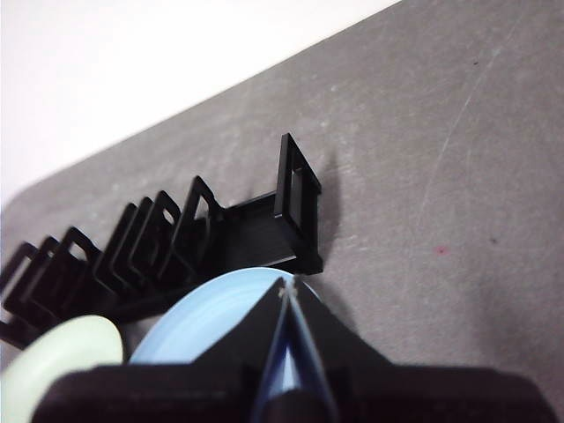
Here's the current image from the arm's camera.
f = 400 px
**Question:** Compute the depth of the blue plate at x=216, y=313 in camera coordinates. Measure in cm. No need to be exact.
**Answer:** 38

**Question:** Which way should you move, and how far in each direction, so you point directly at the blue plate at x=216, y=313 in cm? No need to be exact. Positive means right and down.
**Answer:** -7, +16

